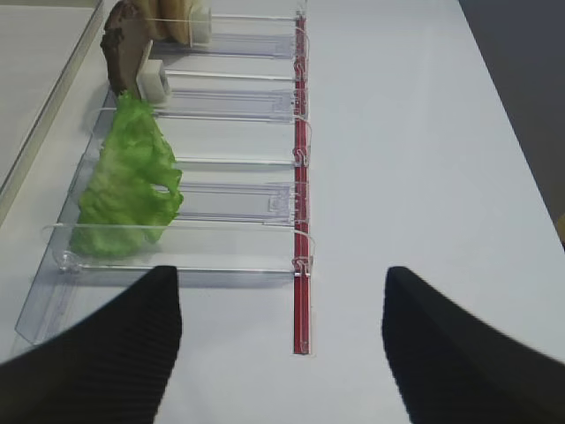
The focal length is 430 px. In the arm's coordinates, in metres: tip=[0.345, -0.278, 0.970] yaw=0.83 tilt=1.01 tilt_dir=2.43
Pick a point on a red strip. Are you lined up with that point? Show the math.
Red strip: at (302, 222)
Going straight down, the gripper lands at: (292, 408)
Gap right in the picture ≈ 0.010 m
Gap up in the picture ≈ 0.134 m
Picture right, in the arm's axes = (cos(yaw), sin(yaw)) = (cos(0.83), sin(0.83)) = (0.675, 0.738)
Picture up, in the arm's axes = (-sin(yaw), cos(yaw)) = (-0.738, 0.675)
Move = gap right × picture right + gap up × picture up = 0.010 × (0.675, 0.738) + 0.134 × (-0.738, 0.675) = (-0.092, 0.098) m
Goal = tip + move = (0.345, -0.278) + (-0.092, 0.098) = (0.253, -0.180) m
Length of the move = √((-0.092)² + 0.098²) = 0.134 m
Lined up (within 0.02 m)? 0.134 ≥ 0.02, so no
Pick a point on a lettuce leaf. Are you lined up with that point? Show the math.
Lettuce leaf: at (127, 180)
Going straight down, the gripper lands at: (292, 408)
Gap right in the picture ≈ -0.107 m
Gap up in the picture ≈ 0.127 m
Picture right, in the arm's axes = (cos(yaw), sin(yaw)) = (cos(0.83), sin(0.83)) = (0.675, 0.738)
Picture up, in the arm's axes = (-sin(yaw), cos(yaw)) = (-0.738, 0.675)
Move = gap right × picture right + gap up × picture up = -0.107 × (0.675, 0.738) + 0.127 × (-0.738, 0.675) = (-0.166, 0.007) m
Goal = tip + move = (0.345, -0.278) + (-0.166, 0.007) = (0.179, -0.271) m
Length of the move = √((-0.166)² + 0.007²) = 0.166 m
Lined up (within 0.02 m)? 0.166 ≥ 0.02, so no
